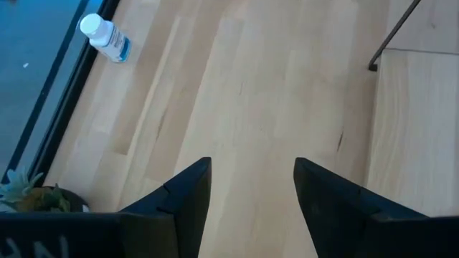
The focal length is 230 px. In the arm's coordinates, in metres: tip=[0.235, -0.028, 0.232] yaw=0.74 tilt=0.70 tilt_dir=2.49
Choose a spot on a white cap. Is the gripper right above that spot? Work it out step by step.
White cap: pixel (93, 25)
Spot straight below the gripper: (264, 198)
Offset right in the image ≈ -0.267 m
Offset up in the image ≈ 0.276 m
Image right, in the arm's axes = (cos(yaw), sin(yaw)) = (cos(0.74), sin(0.74)) = (0.738, 0.674)
Image up, in the arm's axes = (-sin(yaw), cos(yaw)) = (-0.674, 0.738)
Move = offset right × image right + offset up × image up = -0.267 × (0.738, 0.674) + 0.276 × (-0.674, 0.738) = (-0.383, 0.024) m
Goal = tip + move = (0.235, -0.028) + (-0.383, 0.024) = (-0.148, -0.004) m
Length of the move = √((-0.383)² + 0.024²) = 0.384 m
Lined up (within 0.02 m)? 0.384 ≥ 0.02, so no
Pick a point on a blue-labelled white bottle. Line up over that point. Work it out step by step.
Blue-labelled white bottle: pixel (109, 40)
Spot straight below the gripper: (264, 198)
Offset right in the image ≈ -0.256 m
Offset up in the image ≈ 0.268 m
Image right, in the arm's axes = (cos(yaw), sin(yaw)) = (cos(0.74), sin(0.74)) = (0.738, 0.674)
Image up, in the arm's axes = (-sin(yaw), cos(yaw)) = (-0.674, 0.738)
Move = offset right × image right + offset up × image up = -0.256 × (0.738, 0.674) + 0.268 × (-0.674, 0.738) = (-0.370, 0.025) m
Goal = tip + move = (0.235, -0.028) + (-0.370, 0.025) = (-0.135, -0.003) m
Length of the move = √((-0.370)² + 0.025²) = 0.371 m
Lined up before the move (within 0.02 m)? 0.371 ≥ 0.02, so no
